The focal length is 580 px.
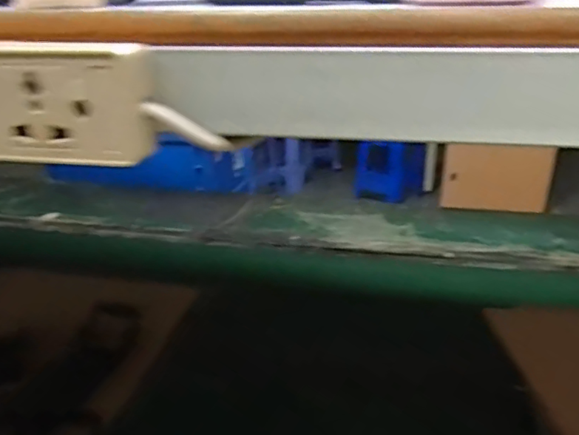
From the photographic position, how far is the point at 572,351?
1.019 meters

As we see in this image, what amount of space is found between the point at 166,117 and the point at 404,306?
800 mm

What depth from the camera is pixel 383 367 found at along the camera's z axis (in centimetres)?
97.2

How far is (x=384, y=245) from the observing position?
4.041 feet

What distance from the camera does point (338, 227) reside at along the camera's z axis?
1.323 meters

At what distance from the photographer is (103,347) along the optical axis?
32.25 inches

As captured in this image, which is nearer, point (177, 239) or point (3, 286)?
point (3, 286)

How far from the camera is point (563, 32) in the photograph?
0.253 m

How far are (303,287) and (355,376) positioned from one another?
0.571ft

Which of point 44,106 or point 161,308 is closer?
point 44,106

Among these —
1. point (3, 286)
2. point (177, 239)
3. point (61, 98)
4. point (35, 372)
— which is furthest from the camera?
point (177, 239)

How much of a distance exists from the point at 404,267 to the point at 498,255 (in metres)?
0.239

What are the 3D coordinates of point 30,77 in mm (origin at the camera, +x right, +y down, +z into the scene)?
(-117, -63, 265)

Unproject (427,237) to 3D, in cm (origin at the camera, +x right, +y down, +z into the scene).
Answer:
(30.4, 4.7, 129.3)

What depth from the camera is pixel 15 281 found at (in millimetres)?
930

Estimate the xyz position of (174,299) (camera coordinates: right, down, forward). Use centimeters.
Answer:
(-19.2, 13.9, 94.8)

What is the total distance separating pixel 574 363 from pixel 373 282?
15.04 inches

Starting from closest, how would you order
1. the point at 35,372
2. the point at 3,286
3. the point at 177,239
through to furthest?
the point at 35,372
the point at 3,286
the point at 177,239

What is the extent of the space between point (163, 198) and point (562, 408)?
3.243 ft

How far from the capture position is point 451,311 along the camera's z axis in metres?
1.004

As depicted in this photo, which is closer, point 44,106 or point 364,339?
point 44,106

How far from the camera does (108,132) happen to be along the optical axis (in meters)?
0.268

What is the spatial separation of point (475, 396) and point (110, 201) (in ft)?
3.089
